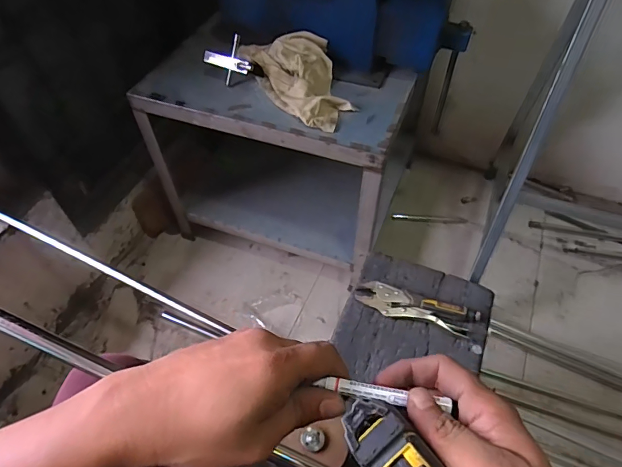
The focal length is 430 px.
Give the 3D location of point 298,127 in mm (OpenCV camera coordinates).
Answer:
(-26, -217, 878)

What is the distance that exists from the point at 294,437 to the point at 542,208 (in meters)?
1.222

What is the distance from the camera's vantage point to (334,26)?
91.6 centimetres

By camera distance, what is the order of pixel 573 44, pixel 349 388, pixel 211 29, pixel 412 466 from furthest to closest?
pixel 211 29
pixel 573 44
pixel 349 388
pixel 412 466

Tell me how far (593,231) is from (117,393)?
4.997 ft

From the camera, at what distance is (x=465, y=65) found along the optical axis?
130.4 cm

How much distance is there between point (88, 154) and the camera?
1.194 metres

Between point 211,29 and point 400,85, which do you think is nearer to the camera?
point 400,85

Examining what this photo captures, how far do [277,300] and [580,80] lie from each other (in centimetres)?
113.9

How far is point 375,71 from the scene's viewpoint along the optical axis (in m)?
0.971

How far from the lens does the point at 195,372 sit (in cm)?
27.2

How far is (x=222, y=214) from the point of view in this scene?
1.255 meters

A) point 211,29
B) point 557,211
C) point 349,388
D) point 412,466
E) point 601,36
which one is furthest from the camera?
point 557,211

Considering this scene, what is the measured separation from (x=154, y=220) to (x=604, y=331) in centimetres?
135.9

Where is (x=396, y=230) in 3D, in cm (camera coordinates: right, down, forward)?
(27.5, -0.8, 138.7)

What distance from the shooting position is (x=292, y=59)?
92.2 centimetres

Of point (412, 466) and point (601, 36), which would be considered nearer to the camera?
point (412, 466)

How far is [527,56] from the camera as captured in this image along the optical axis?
1207mm

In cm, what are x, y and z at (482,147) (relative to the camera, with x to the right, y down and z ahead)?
(57.1, -28.8, 143.8)

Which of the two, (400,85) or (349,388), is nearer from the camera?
(349,388)

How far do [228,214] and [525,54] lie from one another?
955 millimetres

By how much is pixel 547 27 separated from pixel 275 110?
785mm

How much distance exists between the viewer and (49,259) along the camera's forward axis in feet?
3.618
